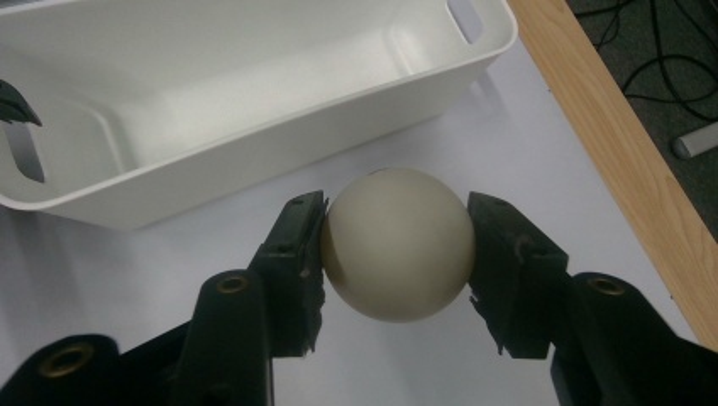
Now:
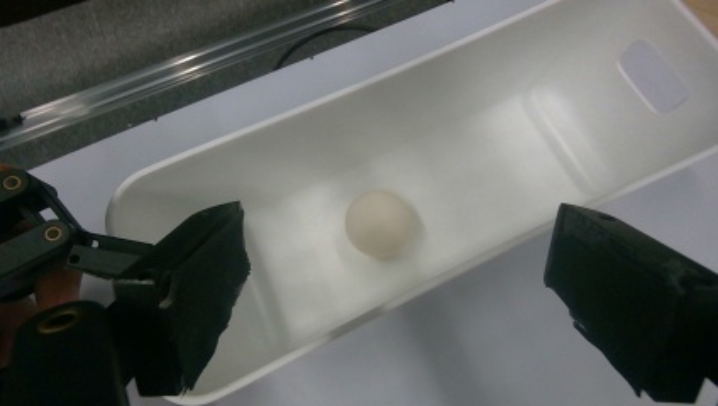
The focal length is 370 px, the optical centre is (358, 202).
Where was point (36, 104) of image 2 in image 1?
out of view
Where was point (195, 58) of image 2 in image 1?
out of view
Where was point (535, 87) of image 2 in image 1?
[393, 23]
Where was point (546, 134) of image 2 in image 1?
[398, 65]
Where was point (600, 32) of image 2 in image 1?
out of view
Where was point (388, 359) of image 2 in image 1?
[244, 237]
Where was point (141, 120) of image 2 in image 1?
hidden
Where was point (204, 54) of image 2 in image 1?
out of view
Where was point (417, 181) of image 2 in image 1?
[285, 92]
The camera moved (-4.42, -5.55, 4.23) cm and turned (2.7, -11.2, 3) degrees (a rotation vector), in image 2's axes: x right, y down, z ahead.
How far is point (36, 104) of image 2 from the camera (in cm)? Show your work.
Match in image 1: out of view, so can't triangulate
Depth ≈ 116.1 cm
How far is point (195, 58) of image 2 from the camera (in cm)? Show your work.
Match in image 1: out of view, so can't triangulate
Depth ≈ 113.3 cm
